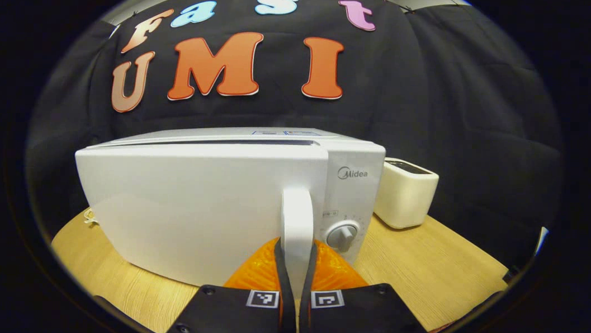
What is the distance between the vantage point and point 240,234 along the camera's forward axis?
14.2cm

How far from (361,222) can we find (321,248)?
0.257ft

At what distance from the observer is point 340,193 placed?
6.37 inches

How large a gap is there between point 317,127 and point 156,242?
635 mm

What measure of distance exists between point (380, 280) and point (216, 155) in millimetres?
325

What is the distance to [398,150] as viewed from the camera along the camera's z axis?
72.1 centimetres

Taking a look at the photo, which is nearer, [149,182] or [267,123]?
[149,182]

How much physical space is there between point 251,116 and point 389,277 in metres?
0.660

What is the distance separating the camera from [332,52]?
22.97 inches

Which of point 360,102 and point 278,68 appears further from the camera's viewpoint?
point 360,102

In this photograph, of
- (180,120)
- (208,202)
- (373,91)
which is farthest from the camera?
(373,91)

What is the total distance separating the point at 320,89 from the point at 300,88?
7.9cm

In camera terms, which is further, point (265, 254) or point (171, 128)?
point (171, 128)

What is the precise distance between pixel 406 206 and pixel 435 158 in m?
0.578

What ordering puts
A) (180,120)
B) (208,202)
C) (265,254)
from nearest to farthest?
(265,254)
(208,202)
(180,120)

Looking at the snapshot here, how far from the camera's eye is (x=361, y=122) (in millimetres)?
688

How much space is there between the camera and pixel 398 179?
0.357 meters

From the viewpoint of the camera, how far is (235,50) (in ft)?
1.691

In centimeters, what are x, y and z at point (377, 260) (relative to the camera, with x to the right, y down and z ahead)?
(15.9, 20.5, 27.4)

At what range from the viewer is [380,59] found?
2.012 ft

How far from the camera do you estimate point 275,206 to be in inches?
5.41

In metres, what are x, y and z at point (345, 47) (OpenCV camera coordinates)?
(0.216, -0.577, 0.583)

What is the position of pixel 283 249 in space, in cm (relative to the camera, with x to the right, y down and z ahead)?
(-0.9, 6.7, 11.5)
